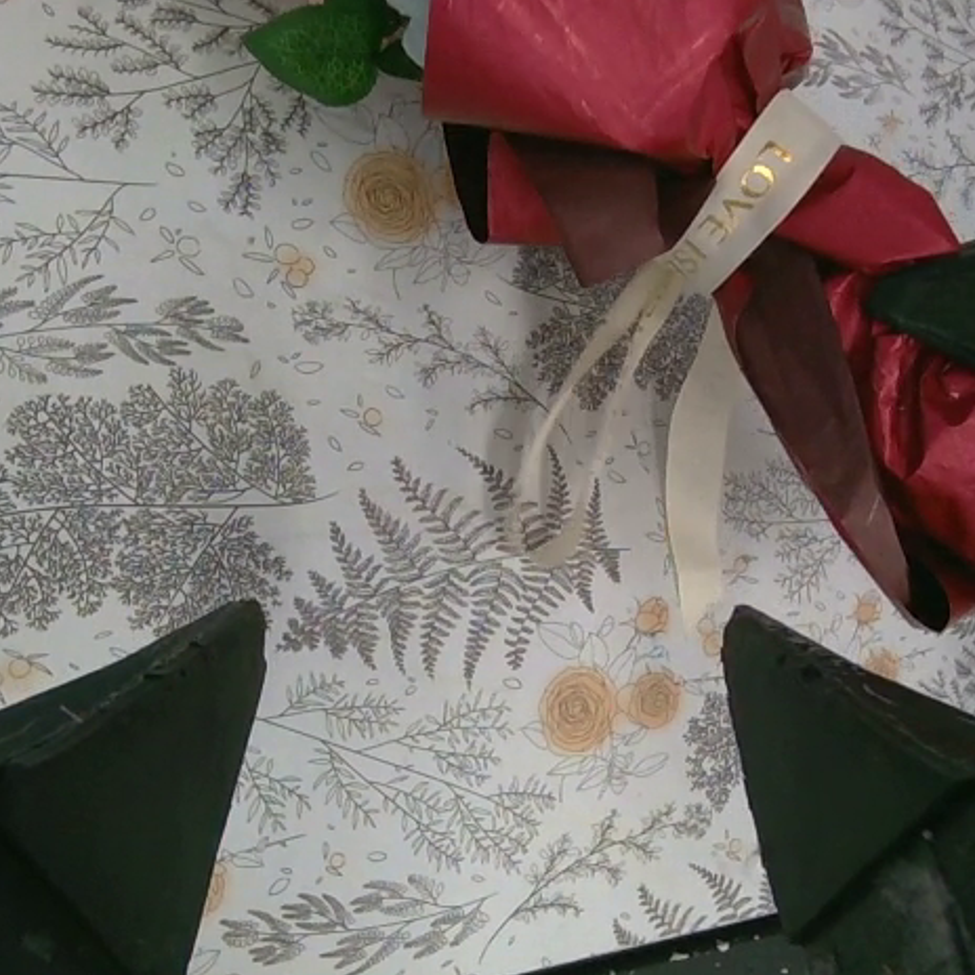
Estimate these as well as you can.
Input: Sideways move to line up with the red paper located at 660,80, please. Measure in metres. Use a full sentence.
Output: Lining my fingers up with the red paper located at 660,80 takes a sideways move of 0.041 m right.
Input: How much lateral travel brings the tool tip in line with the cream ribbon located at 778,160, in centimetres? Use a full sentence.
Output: The lateral offset of the cream ribbon located at 778,160 from the gripper fingertips is 7.8 cm right.
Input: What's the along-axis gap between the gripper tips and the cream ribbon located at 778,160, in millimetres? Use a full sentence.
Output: The fingertips would draw even with the cream ribbon located at 778,160 after a forward move of 137 mm.
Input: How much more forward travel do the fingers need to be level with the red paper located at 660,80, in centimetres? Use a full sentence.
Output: Measured along the approach axis, the fingertips are short of the red paper located at 660,80 by 13.1 cm.
